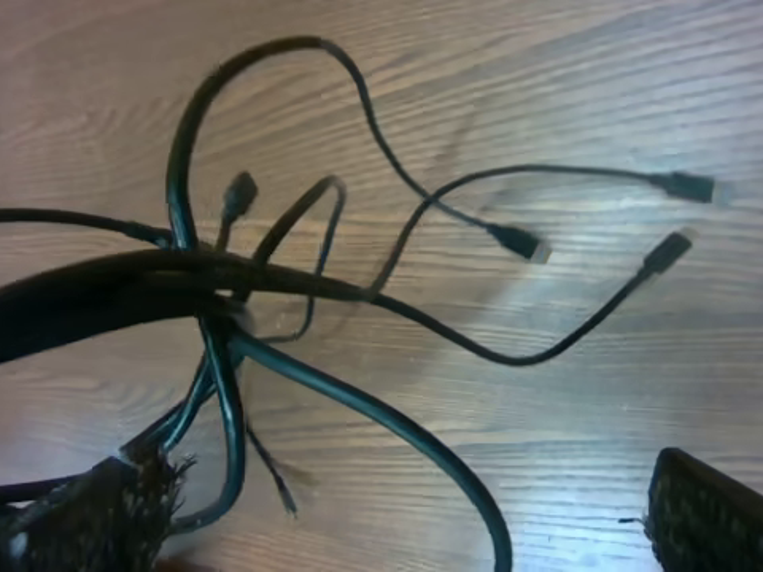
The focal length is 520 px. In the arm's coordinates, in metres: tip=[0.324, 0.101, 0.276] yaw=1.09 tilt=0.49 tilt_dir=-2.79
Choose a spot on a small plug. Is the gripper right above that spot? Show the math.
Small plug: at (515, 239)
Spot straight below the gripper: (571, 295)
Offset right in the image: about -0.040 m
Offset up in the image: about 0.038 m
Image right, in the arm's axes = (cos(yaw), sin(yaw)) = (cos(1.09), sin(1.09)) = (0.462, 0.887)
Image up, in the arm's axes = (-sin(yaw), cos(yaw)) = (-0.887, 0.462)
Move = offset right * image right + offset up * image up = -0.040 * (0.462, 0.887) + 0.038 * (-0.887, 0.462) = (-0.052, -0.018) m
New position = tip + move = (0.324, 0.101) + (-0.052, -0.018) = (0.272, 0.083) m
Distance to move = sqrt((-0.052)^2 + (-0.018)^2) = 0.055 m
Lined up (within 0.02 m)? 0.055 >= 0.02, so no
